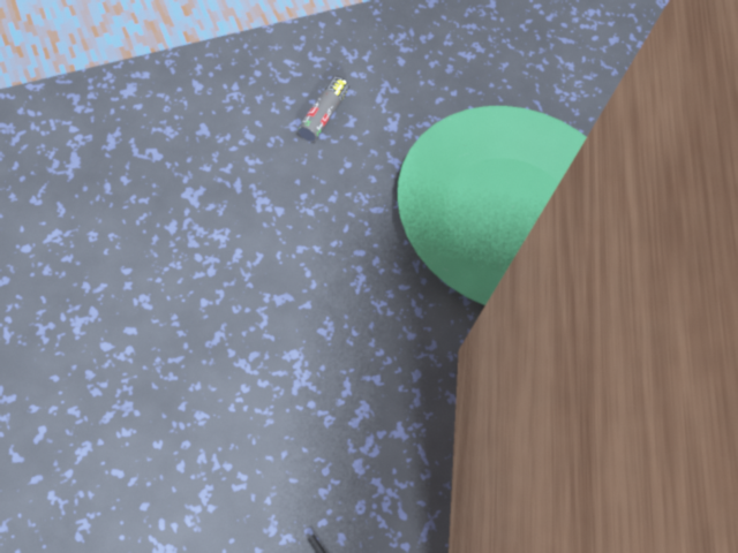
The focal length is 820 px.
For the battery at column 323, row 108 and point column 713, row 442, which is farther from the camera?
battery at column 323, row 108

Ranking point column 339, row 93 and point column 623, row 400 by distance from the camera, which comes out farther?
point column 339, row 93

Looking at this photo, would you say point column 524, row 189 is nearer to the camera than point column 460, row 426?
No

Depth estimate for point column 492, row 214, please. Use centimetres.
70.0

